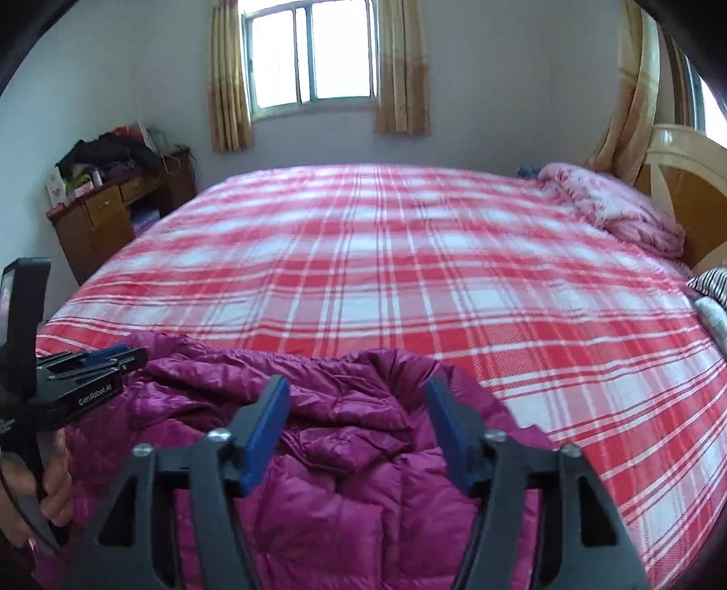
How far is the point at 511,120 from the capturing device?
4.580ft

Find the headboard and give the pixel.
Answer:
(682, 182)

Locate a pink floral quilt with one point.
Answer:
(614, 209)

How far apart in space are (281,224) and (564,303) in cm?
54.6

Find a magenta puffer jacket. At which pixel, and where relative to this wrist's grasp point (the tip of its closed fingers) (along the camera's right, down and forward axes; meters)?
(327, 477), offset (-0.019, 0.074, 0.029)

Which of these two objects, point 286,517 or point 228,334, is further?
point 228,334

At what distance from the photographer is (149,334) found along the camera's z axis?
0.260 meters

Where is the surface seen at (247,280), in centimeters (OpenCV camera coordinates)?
(-16.2, -4.3, 39.5)

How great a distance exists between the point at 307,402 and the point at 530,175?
5.203ft

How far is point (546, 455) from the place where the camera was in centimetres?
6.5

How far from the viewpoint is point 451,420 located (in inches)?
3.42

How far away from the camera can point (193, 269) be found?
438mm

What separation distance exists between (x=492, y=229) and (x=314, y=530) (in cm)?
57.5

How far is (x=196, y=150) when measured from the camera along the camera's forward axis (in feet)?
5.803

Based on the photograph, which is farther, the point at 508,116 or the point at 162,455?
the point at 508,116

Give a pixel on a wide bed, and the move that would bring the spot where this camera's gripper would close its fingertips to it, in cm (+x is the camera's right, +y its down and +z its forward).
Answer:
(386,272), offset (4.3, -8.7, 26.2)

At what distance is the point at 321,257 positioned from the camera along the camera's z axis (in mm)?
436

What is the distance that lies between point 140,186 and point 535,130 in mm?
2800

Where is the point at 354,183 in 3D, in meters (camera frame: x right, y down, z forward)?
(-0.005, -0.395, 0.815)

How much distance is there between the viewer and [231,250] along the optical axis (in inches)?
18.92
